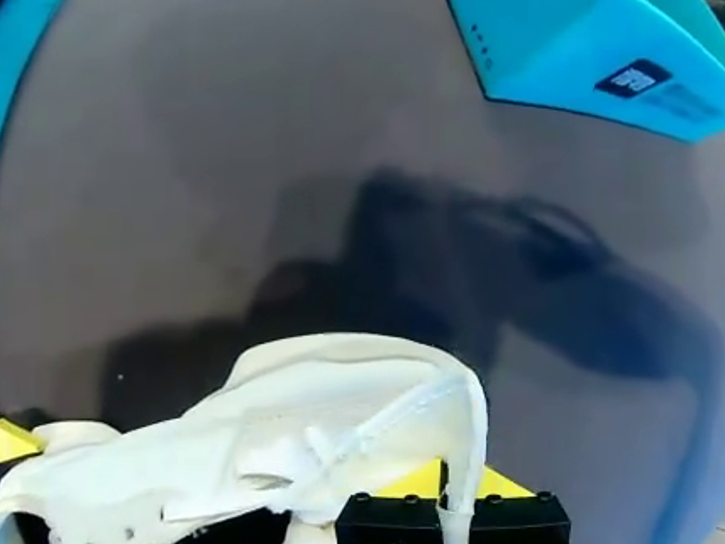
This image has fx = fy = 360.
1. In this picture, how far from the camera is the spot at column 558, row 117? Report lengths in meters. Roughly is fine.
About 0.25 m.
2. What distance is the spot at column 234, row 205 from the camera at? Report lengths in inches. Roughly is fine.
About 8 in.
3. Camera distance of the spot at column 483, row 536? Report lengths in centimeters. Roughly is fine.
About 6 cm.
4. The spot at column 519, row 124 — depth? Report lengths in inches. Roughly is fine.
About 10 in.
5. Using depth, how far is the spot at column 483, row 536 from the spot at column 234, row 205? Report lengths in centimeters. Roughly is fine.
About 19 cm.
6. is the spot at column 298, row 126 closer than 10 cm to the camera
No.
